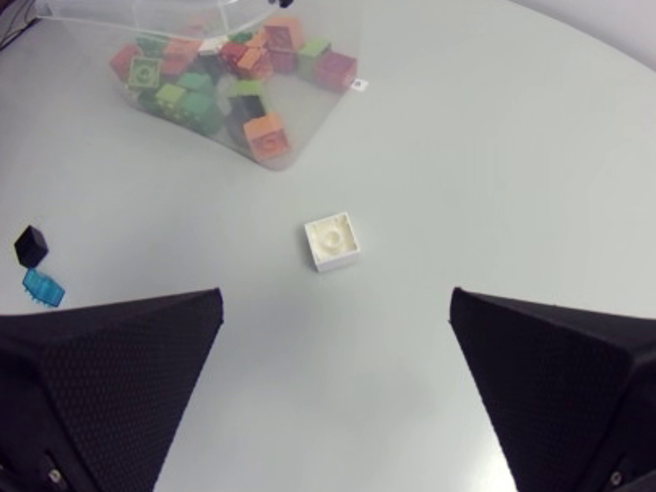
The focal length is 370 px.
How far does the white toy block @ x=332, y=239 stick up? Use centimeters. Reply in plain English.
It's 2.1 centimeters tall.

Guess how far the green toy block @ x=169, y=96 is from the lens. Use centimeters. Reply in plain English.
Somewhere near 28.0 centimeters.

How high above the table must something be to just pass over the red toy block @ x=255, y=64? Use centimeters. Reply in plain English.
Its top is 13.4 centimeters up.

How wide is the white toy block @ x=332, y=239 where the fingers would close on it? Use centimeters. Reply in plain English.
I'd put it at 3.2 centimeters.

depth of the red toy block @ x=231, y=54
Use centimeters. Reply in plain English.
I'd estimate 18.2 centimeters.

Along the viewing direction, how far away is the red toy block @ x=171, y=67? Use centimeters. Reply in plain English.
Estimated at 22.3 centimeters.

